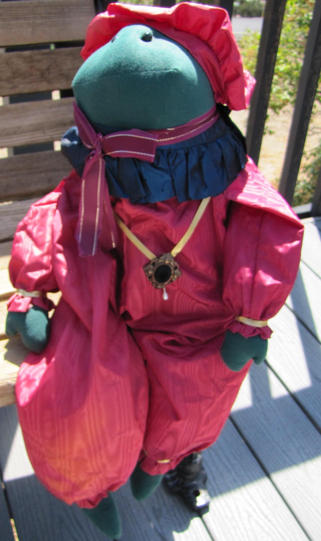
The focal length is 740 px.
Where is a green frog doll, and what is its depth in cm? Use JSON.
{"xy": [146, 260], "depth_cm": 85.1}
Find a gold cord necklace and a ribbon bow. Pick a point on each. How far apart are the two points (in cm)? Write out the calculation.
Gold cord necklace: at (166, 261), depth ≈ 85.0 cm
Ribbon bow: at (97, 167), depth ≈ 81.6 cm
Gap across the image ≈ 12.7 cm
Depth gap = 85.0 - 81.6 = 3.4 cm
Distance = sqrt(gap across the image^2 + depth gap^2) = sqrt(12.7^2 + 3.4^2) = 13.1 cm
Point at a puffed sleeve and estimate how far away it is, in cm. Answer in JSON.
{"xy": [259, 260], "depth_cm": 84.2}
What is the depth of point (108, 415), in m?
0.807
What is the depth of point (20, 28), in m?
1.098
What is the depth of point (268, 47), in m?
1.205
